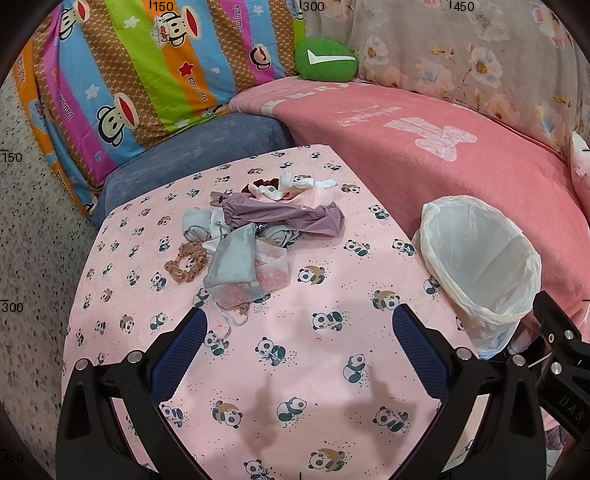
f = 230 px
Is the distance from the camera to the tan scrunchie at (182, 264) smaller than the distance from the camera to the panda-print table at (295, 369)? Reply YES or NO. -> NO
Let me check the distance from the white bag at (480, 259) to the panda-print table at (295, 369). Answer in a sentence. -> That's roughly 16.8 in.
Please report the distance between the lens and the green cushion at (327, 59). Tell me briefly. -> Depth: 36.2 in.
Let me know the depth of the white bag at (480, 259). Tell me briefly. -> Somewhere near 14.6 in.
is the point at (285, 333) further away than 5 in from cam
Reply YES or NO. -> YES
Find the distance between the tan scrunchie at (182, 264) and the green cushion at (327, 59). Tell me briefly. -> Roughly 47.8 in in a straight line.
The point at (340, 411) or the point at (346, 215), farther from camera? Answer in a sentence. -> The point at (346, 215) is the more distant one.
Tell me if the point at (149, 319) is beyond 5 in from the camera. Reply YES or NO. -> YES
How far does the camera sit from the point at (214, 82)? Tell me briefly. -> About 30.8 in.
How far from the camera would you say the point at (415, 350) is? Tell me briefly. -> Close to 3.2 in.
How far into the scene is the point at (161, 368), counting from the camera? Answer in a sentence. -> It's roughly 2.5 in from the lens.
